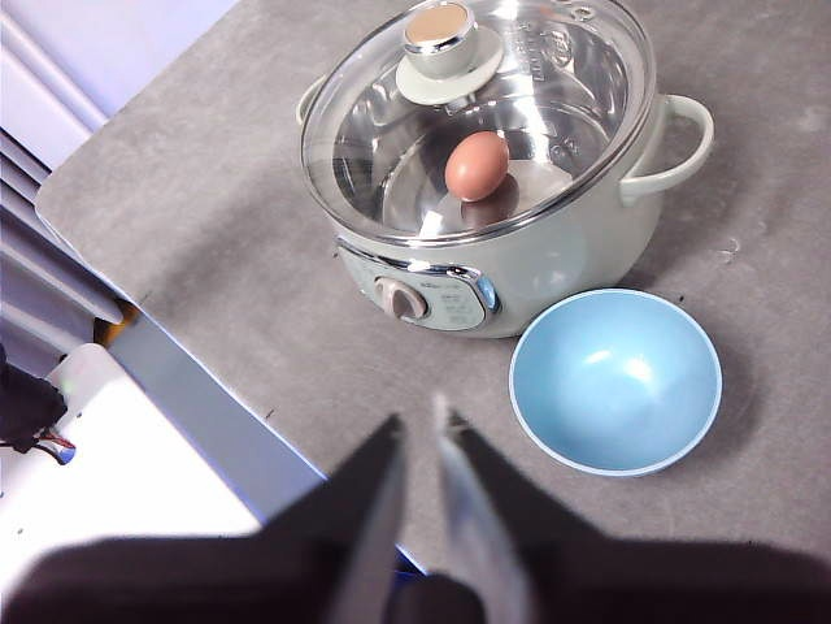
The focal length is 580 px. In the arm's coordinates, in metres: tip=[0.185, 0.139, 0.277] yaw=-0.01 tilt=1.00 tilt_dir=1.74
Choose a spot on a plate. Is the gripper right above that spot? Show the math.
Plate: at (614, 380)
Where the gripper would land: (544, 606)
Offset right in the image ≈ 0.063 m
Offset up in the image ≈ 0.132 m
Image right, in the arm's axes = (cos(yaw), sin(yaw)) = (cos(-0.01), sin(-0.01)) = (1.000, -0.010)
Image up, in the arm's axes = (-sin(yaw), cos(yaw)) = (0.010, 1.000)
Move = offset right × image right + offset up × image up = 0.063 × (1.000, -0.010) + 0.132 × (0.010, 1.000) = (0.064, 0.131) m
Goal = tip + move = (0.185, 0.139) + (0.064, 0.131) = (0.249, 0.270) m
Distance to move = √(0.064² + 0.131²) = 0.146 m
Lined up (within 0.02 m)? 0.146 ≥ 0.02, so no
